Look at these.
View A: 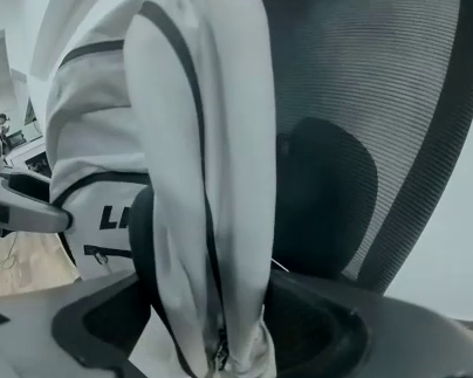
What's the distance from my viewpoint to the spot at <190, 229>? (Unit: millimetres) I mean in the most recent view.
68 mm

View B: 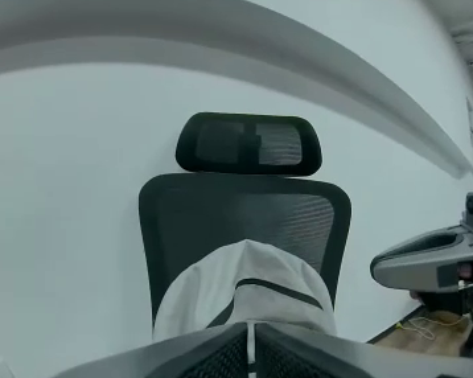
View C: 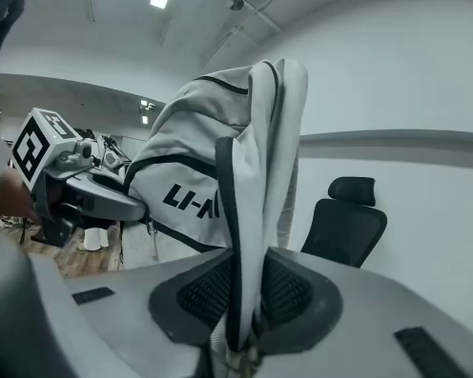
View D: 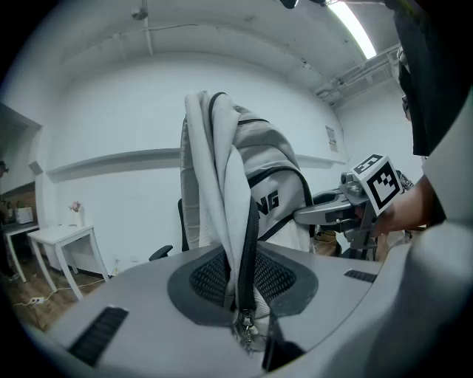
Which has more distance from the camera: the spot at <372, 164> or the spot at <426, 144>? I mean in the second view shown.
The spot at <426, 144>

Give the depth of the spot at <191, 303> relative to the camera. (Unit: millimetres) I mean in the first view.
72 mm

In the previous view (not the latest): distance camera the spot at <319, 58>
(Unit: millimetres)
833 mm

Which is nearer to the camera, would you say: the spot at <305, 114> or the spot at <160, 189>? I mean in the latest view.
The spot at <160, 189>

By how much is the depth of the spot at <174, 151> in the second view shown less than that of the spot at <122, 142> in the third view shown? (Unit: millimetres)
3637 mm

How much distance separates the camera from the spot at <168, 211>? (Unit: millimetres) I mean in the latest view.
1001 mm

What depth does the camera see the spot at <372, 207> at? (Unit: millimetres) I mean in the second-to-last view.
643 mm

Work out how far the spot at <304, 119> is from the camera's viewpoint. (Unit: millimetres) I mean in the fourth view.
1520 mm

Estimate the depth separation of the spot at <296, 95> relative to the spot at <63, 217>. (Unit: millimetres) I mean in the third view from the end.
249 mm

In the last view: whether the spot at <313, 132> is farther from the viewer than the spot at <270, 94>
Yes

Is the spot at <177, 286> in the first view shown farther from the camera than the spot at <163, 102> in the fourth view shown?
No

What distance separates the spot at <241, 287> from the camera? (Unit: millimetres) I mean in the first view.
73 mm

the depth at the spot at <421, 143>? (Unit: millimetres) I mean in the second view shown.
1033 mm

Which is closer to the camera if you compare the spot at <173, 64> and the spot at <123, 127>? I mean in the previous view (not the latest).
The spot at <173, 64>

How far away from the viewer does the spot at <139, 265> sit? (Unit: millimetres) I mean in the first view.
69 mm

